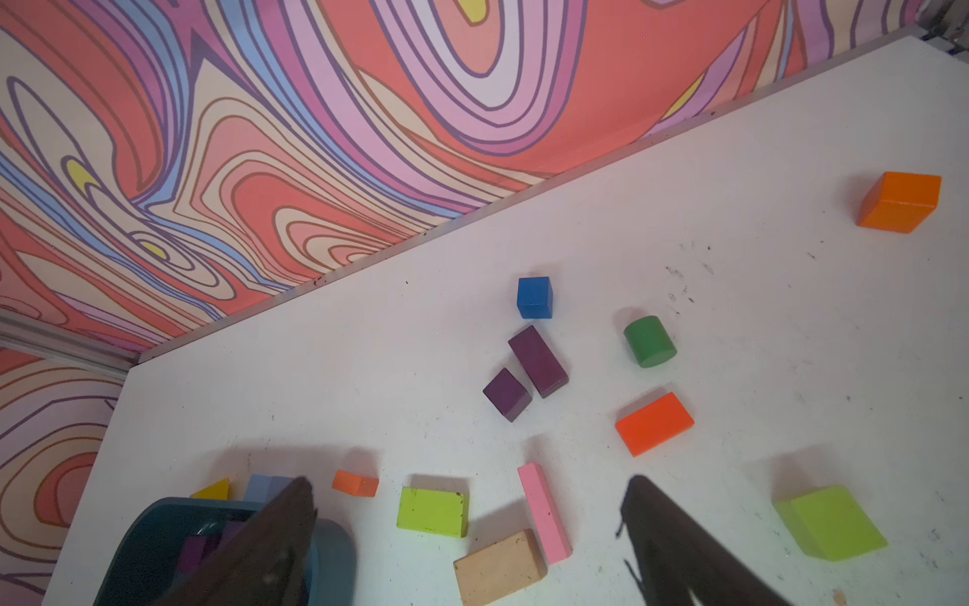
(1) What's the left-right separation from the fingertips to the blue cube at x=533, y=287 in centimeters? Round it.
Solution: right by 6 cm
(2) How much should the claw move across and up or down to aim at the pink slab at x=556, y=546 in centimeters? Round it.
Solution: right by 6 cm; down by 16 cm
(3) Let me know the depth of the purple cube at x=509, y=396. Use centimeters. Round it.
Solution: 30 cm
(4) fingertips to the long purple brick at x=546, y=373, forward component along the tool axis only in centimeters? Round it.
Solution: 19 cm
